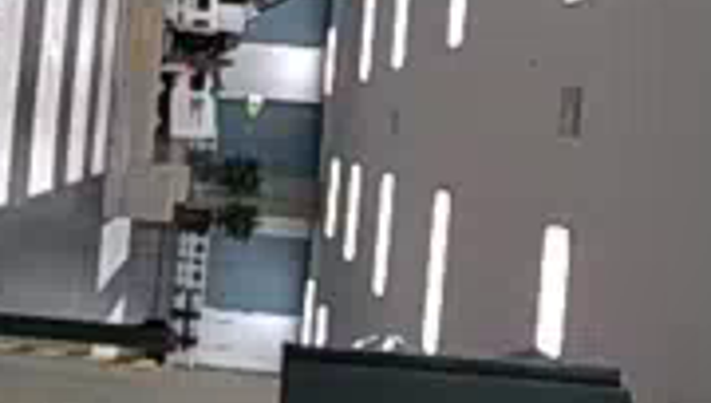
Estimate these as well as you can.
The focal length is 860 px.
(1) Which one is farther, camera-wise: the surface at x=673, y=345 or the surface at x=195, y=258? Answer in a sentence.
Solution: My answer is the surface at x=195, y=258.
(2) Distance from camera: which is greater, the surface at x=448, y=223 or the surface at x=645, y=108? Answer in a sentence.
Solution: That would be the surface at x=448, y=223.
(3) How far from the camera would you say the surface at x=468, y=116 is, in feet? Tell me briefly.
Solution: Looks like 20.9 ft.
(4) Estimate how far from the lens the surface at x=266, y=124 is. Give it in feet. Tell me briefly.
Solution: Approximately 37.8 ft.
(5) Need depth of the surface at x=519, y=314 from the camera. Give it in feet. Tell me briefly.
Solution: Roughly 16.9 ft from the viewpoint.
